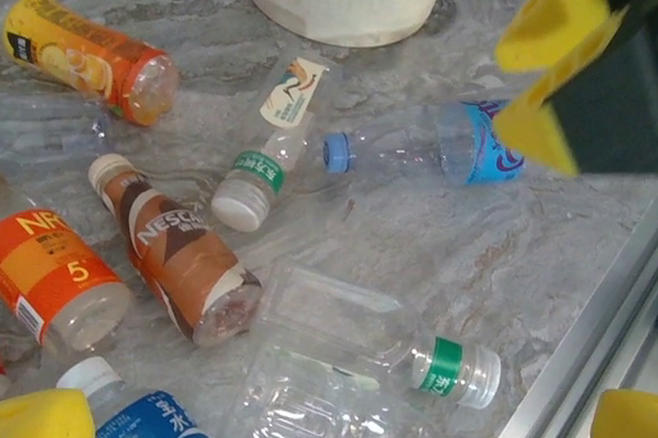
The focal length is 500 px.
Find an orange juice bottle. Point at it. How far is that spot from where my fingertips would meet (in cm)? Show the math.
Where the fingertips would meet: at (341, 417), depth ≈ 9.3 cm
Orange juice bottle: at (18, 22), depth ≈ 39.2 cm
Ahead = object depth − fingertip depth = 39.2 − 9.3 = 29.9 cm
Right of the fingertips ≈ -25.0 cm
Down from the fingertips ≈ -19.8 cm
Distance = √(ahead² + right² + down²) = √(29.9² + (-25.0)² + (-19.8)²) = 43.7 cm
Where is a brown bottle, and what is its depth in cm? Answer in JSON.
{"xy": [209, 295], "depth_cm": 29.7}
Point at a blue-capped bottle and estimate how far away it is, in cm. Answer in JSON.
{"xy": [446, 141], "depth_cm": 41.9}
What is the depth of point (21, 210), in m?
0.32
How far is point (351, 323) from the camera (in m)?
0.36
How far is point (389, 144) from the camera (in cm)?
45.8
